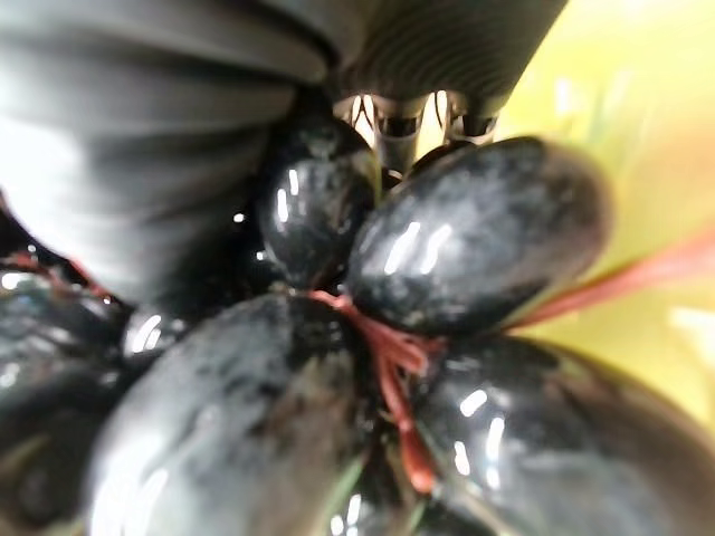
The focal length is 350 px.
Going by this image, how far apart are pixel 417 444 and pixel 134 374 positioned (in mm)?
52

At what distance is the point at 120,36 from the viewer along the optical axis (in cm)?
3.8

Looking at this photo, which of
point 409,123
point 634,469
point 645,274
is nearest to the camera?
point 634,469

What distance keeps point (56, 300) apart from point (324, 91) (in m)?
0.068

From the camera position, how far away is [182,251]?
0.064 meters

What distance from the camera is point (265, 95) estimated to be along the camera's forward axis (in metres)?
0.053

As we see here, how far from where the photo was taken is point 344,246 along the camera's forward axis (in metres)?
0.069

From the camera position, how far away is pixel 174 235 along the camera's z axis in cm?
6.1

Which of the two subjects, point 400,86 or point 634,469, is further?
point 400,86

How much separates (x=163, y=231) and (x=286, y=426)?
0.038m

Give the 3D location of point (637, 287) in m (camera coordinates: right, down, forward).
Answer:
(0.054, 0.000, 0.065)

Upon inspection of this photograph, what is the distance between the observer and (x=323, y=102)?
0.067 metres

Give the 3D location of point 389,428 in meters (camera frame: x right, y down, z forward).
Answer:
(0.009, 0.026, 0.065)

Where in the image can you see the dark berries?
(469, 235)

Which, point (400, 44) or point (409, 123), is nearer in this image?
point (400, 44)

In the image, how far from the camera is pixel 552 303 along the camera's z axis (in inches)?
2.53

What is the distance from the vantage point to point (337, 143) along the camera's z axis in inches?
2.50
